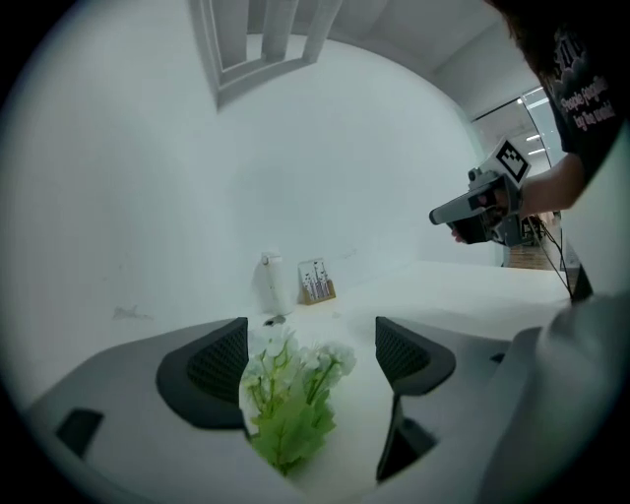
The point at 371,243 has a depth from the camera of 578 millimetres.
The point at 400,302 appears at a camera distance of 376 millimetres.
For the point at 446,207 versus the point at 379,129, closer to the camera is the point at 446,207.
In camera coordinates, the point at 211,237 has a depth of 412 millimetres.
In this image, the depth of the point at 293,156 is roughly 491 millimetres.
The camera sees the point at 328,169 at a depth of 527 millimetres.
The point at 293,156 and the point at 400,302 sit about 603 millimetres from each other.
